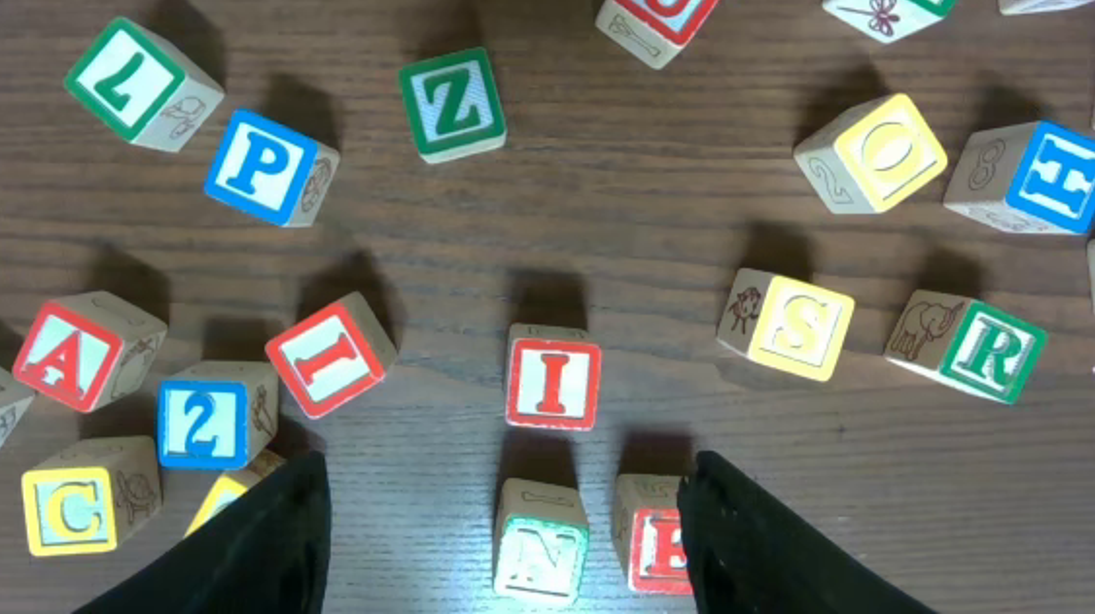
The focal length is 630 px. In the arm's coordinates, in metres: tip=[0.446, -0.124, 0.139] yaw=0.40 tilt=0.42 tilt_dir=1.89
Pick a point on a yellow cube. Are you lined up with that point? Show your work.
Yellow cube: pixel (92, 494)
Going straight down, the gripper lands at: (483, 339)
Offset right in the picture ~ -0.130 m
Offset up in the picture ~ -0.049 m
Picture right, in the arm's axes = (cos(yaw), sin(yaw)) = (cos(0.40), sin(0.40)) = (0.921, 0.389)
Picture up, in the arm's axes = (-sin(yaw), cos(yaw)) = (-0.389, 0.921)
Move = offset right * picture right + offset up * picture up = -0.130 * (0.921, 0.389) + (-0.049) * (-0.389, 0.921) = (-0.101, -0.096) m
Target = tip + move = (0.446, -0.124) + (-0.101, -0.096) = (0.345, -0.220) m
Length of the move = sqrt((-0.101)**2 + (-0.096)**2) = 0.139 m
Lined up (within 0.02 m)? 0.139 >= 0.02, so no
